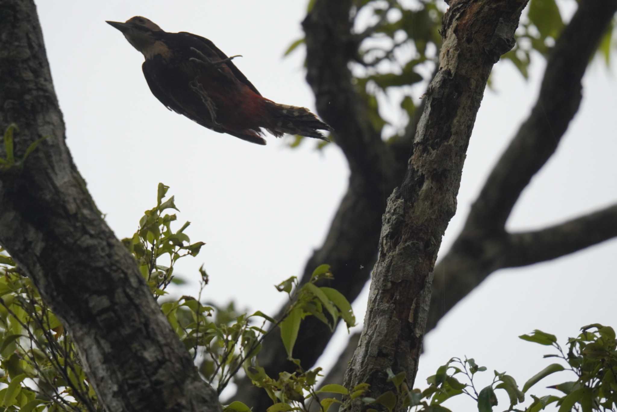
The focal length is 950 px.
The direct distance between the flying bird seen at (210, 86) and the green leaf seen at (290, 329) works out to 303 mm.
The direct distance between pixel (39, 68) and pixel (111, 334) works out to 250 mm.
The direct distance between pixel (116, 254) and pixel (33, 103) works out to 156 mm.
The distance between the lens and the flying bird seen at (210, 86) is 1052 mm.
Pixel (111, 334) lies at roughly 806 mm from the camera.
